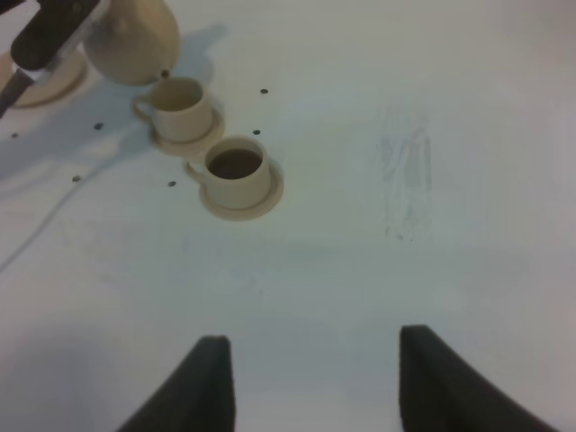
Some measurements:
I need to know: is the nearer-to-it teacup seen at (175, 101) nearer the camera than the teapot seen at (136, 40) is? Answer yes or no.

No.

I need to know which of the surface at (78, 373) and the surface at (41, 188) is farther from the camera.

surface at (41, 188)

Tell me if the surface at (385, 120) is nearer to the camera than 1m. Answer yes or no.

Yes.

